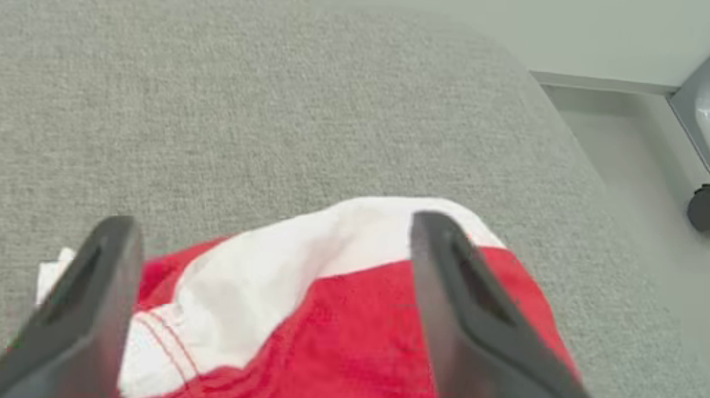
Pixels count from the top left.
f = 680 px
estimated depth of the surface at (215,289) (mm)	162
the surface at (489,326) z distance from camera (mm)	90
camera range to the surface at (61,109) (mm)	244
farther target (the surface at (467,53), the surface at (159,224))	surface at (467,53)
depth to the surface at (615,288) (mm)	293
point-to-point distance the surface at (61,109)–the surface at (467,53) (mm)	214
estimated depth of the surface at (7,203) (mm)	213
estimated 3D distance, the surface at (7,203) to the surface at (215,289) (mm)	98
